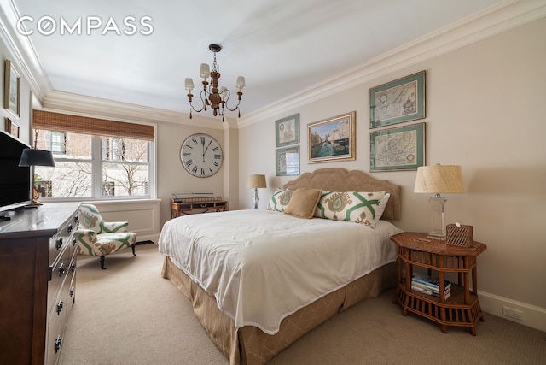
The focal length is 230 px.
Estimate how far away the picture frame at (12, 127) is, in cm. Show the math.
Edges: (4, 117), (18, 138)
True size ≈ 24.0 cm
Size in pixels = √((18 − 4)² + (138 − 117)²) = 25 px
Depth = focal length × true size ÷ size in pixels = 230 × 24.0 ÷ 25 = 220.8 cm
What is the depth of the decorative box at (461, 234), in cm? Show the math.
Edges: (445, 237), (473, 237)
True size ≈ 23.3 cm
Size in pixels = 473 − 445 = 28 px
Depth = focal length × true size ÷ size in pixels = 230 × 23.3 ÷ 28 = 191.4 cm
